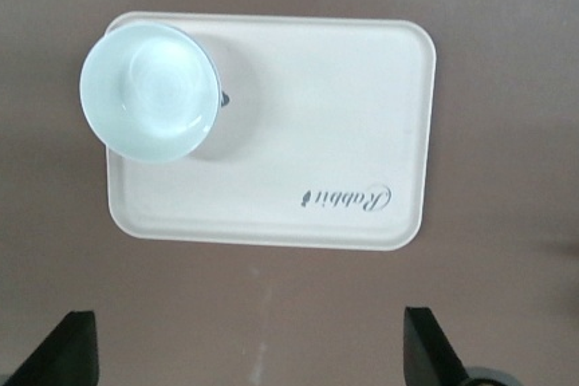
L/R of the light blue cup seen at (149, 82) w.r.t. gripper:
left
Hand cam up/down from the gripper axis for the light blue cup seen at (149, 82):
up
end effector to the light blue cup seen at (149, 82) axial (centimeters):
31.9
